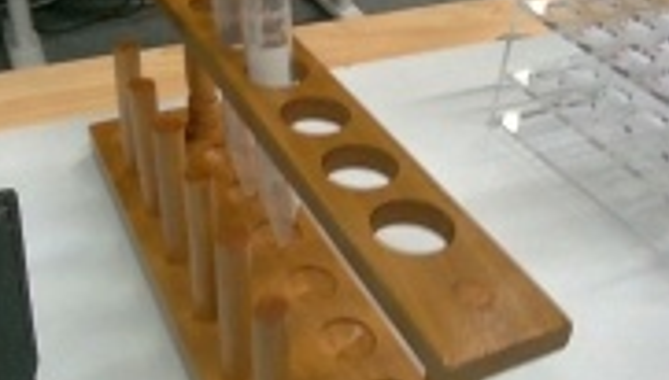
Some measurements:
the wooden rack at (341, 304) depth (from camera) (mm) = 286
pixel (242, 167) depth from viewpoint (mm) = 328
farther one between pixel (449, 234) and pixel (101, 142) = pixel (101, 142)
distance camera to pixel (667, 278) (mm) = 333
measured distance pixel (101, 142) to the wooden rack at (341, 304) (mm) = 145
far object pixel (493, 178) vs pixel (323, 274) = pixel (493, 178)
